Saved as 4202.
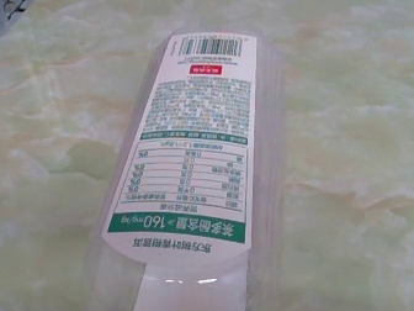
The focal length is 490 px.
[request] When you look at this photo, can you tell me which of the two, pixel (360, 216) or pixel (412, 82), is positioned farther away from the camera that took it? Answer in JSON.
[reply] {"answer": "pixel (412, 82)"}
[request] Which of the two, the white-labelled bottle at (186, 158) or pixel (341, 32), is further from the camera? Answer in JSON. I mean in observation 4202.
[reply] {"answer": "pixel (341, 32)"}
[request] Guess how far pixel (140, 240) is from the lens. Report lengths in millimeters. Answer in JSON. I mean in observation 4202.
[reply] {"answer_mm": 137}
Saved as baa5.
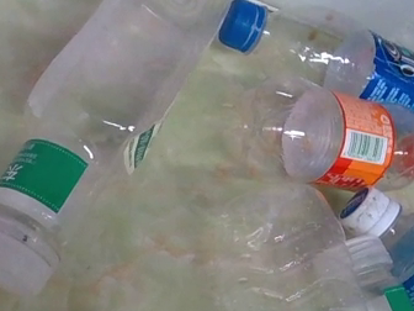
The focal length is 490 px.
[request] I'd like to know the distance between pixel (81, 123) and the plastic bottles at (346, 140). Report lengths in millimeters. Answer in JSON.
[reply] {"answer_mm": 149}
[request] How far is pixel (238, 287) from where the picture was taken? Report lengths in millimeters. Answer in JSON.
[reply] {"answer_mm": 268}
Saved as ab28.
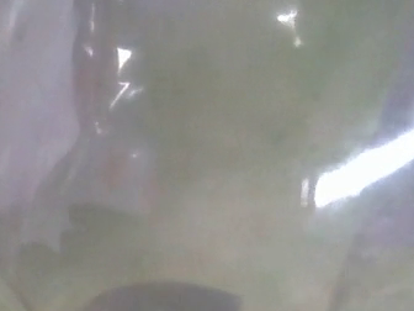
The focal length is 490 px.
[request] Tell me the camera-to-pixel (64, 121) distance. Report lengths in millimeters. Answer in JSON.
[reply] {"answer_mm": 175}
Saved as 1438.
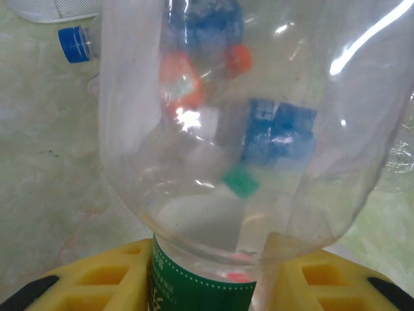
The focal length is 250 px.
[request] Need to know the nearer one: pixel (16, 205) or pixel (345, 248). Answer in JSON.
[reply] {"answer": "pixel (16, 205)"}
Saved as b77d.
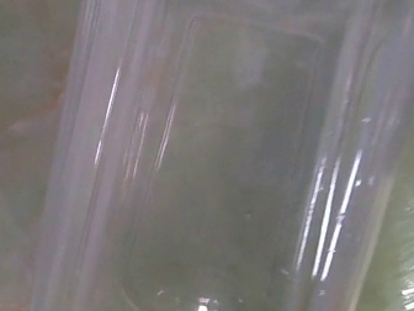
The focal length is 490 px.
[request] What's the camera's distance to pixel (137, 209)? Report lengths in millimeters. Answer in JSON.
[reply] {"answer_mm": 131}
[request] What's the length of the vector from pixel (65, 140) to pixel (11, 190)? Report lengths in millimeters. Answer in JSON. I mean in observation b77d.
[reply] {"answer_mm": 22}
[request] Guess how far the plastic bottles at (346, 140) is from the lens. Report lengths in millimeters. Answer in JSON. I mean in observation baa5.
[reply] {"answer_mm": 281}
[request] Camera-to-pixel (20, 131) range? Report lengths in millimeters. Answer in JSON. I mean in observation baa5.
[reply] {"answer_mm": 253}
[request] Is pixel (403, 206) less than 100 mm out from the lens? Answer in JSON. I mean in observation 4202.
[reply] {"answer": false}
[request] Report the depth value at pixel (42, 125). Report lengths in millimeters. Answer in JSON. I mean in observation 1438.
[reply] {"answer_mm": 238}
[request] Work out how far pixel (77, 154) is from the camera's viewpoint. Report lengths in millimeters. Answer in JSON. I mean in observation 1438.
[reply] {"answer_mm": 235}
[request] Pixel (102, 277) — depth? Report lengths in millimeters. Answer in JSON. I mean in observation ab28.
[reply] {"answer_mm": 172}
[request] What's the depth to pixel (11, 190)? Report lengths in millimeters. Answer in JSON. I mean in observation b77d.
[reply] {"answer_mm": 133}
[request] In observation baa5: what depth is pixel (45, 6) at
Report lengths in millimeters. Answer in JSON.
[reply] {"answer_mm": 300}
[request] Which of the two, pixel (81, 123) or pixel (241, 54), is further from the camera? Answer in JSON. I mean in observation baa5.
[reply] {"answer": "pixel (241, 54)"}
